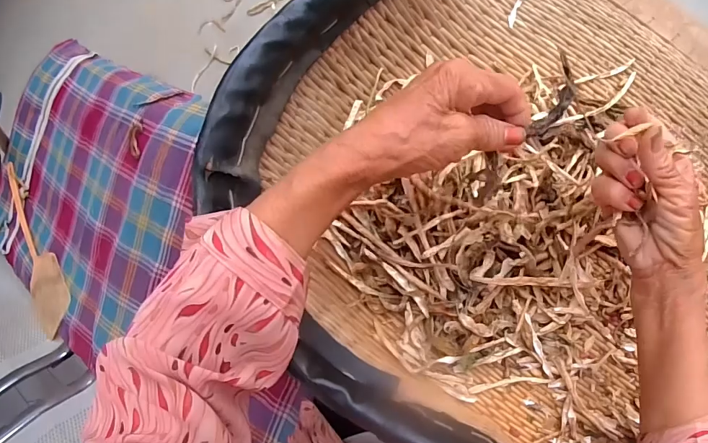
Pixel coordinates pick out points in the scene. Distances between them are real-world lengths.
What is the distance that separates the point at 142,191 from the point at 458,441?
0.55 m

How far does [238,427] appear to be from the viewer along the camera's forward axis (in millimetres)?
272

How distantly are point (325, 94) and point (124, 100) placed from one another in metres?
0.47

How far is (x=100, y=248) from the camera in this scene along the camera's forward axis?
2.211ft

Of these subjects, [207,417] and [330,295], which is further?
[330,295]

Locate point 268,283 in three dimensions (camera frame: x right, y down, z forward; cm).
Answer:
(-4.9, 3.4, 24.8)

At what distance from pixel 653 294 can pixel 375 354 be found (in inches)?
9.50

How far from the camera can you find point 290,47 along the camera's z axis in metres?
0.34

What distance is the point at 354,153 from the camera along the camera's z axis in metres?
0.24

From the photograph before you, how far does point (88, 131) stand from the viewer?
701 mm

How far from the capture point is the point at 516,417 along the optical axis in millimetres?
375

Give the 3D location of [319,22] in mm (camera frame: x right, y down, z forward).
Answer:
(-37, -165, 350)

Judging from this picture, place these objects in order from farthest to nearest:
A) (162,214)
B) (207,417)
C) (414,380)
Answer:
(162,214)
(414,380)
(207,417)

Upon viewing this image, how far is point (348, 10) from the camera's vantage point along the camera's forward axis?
1.209 ft

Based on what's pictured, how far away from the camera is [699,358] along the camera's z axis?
230 mm

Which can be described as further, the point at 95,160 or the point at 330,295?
the point at 95,160

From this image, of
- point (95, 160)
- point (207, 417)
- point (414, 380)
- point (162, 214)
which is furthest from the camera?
point (95, 160)

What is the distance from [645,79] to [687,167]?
0.636 ft

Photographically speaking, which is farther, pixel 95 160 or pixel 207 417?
pixel 95 160

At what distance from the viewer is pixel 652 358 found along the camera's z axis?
25.3 cm

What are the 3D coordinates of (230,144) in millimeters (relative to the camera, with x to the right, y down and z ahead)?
(-94, -56, 320)

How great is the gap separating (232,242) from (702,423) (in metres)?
0.34

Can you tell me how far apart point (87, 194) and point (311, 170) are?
0.65 meters
